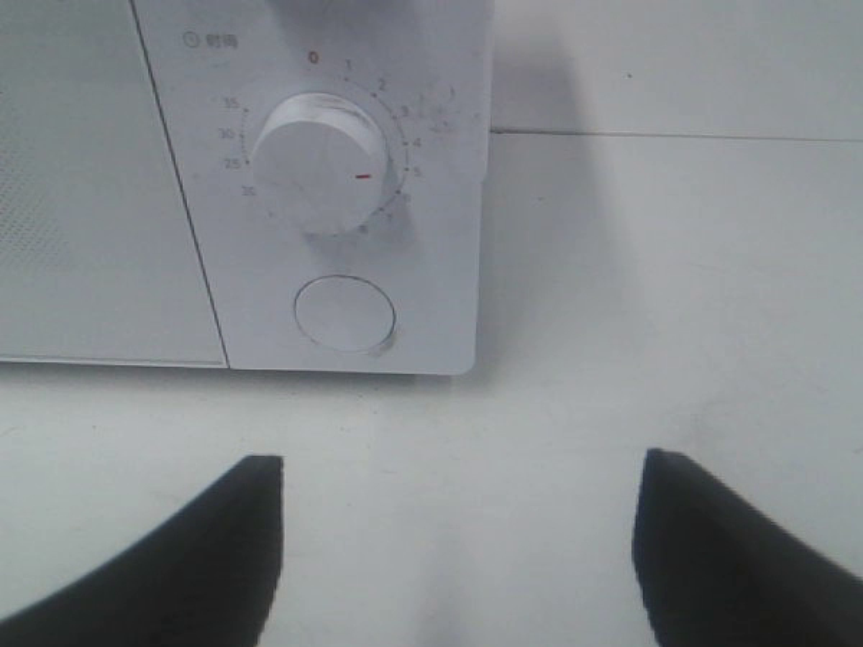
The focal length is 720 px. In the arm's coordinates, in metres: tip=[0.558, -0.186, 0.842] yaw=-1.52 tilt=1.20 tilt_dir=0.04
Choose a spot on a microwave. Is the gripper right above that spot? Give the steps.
Microwave: at (240, 180)
Where the gripper would land: below the picture
Error right in the picture ≈ -0.066 m
Error up in the picture ≈ 0.124 m
Picture right, in the arm's axes = (cos(yaw), sin(yaw)) = (cos(-1.52), sin(-1.52)) = (0.051, -0.999)
Picture up, in the arm's axes = (-sin(yaw), cos(yaw)) = (0.999, 0.051)
Move = error right × picture right + error up × picture up = -0.066 × (0.051, -0.999) + 0.124 × (0.999, 0.051) = (0.121, 0.072) m
Target = tip + move = (0.558, -0.186) + (0.121, 0.072) = (0.679, -0.114) m
Distance to move = √(0.121² + 0.072²) = 0.141 m
Lined up (within 0.02 m)? 0.141 ≥ 0.02, so no
